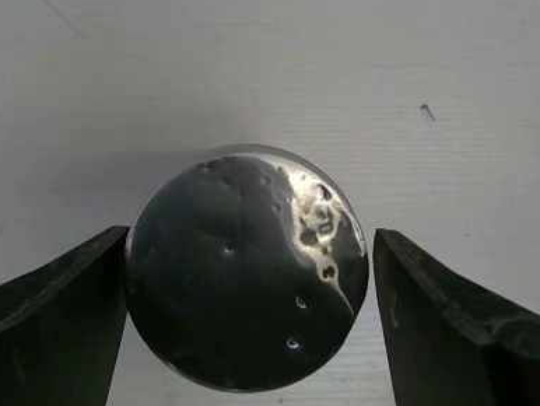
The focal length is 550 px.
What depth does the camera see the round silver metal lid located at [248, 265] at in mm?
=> 126
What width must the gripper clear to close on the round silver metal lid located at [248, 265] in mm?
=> 57
